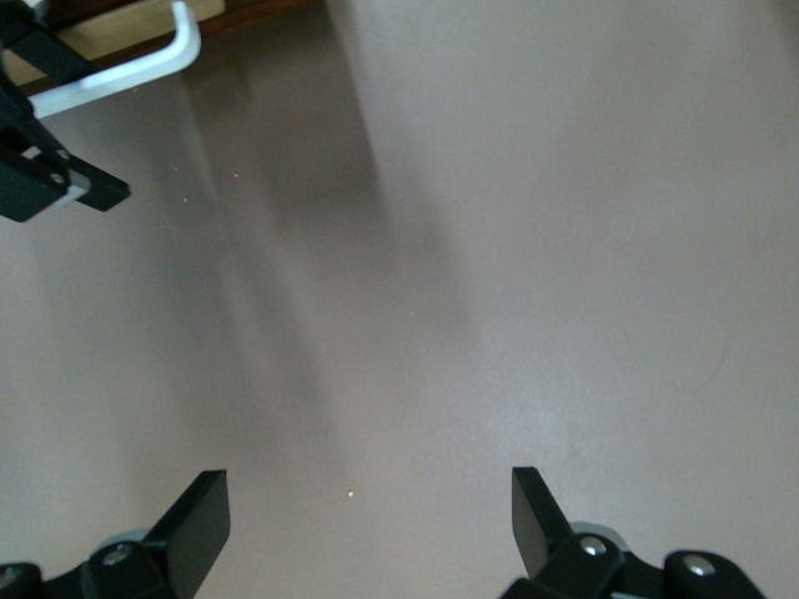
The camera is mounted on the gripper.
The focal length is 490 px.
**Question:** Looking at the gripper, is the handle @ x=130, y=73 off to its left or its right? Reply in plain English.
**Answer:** In this image, the handle @ x=130, y=73 sits on the gripper's left.

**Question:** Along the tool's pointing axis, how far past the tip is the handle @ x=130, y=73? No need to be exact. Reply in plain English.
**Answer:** The forward offset of the handle @ x=130, y=73 from the gripper's fingertips along the gripper's pointing direction is 15 centimeters.

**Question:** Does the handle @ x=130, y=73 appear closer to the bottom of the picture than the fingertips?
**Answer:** No.

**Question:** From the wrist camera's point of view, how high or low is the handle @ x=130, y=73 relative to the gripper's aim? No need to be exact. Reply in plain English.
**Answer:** In the eye-in-hand camera, the up/down gap between the gripper's aim and the handle @ x=130, y=73 is 18 centimeters up.

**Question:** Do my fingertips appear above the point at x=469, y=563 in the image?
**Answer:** Yes.

